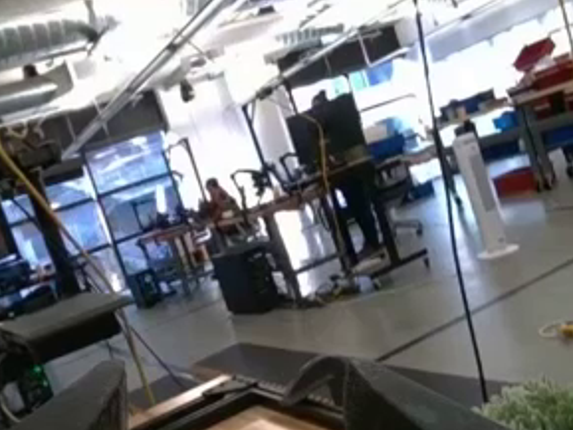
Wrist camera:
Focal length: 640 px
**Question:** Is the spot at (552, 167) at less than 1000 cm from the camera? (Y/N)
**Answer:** Y

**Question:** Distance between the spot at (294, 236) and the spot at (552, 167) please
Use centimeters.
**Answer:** Close to 239 cm.

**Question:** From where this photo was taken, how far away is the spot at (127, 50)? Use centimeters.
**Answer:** It's 546 cm away.

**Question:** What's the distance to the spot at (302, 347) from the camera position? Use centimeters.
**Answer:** The depth is 406 cm.

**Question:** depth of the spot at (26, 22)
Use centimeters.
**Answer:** It's roughly 473 cm from the lens.

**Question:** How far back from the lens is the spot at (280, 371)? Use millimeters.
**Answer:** That's 3692 mm.

